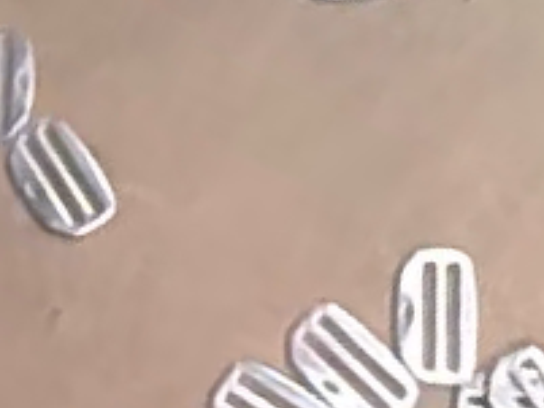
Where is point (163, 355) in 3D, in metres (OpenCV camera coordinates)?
(-0.037, 0.051, 0.513)

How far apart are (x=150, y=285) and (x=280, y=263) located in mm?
46

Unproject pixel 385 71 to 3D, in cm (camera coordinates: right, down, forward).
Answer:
(4.1, -4.8, 54.9)

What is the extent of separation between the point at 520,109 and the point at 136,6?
148 millimetres

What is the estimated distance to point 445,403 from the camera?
1.648 feet

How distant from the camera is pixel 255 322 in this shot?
515mm

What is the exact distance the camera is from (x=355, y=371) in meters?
0.507

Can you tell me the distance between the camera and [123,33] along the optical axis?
1.843ft

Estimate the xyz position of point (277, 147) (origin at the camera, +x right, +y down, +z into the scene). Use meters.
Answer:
(0.002, -0.020, 0.541)

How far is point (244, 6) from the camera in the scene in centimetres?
56.2

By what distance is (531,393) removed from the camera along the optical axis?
1.641 ft

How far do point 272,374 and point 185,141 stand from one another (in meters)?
0.093

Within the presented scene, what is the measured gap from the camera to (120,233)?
0.529m

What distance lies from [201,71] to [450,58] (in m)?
0.091

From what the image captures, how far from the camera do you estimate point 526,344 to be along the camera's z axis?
50.7 cm

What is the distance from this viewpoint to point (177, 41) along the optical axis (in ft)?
1.839

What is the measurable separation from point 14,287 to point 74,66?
88 mm

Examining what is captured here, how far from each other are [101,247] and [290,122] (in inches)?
3.22
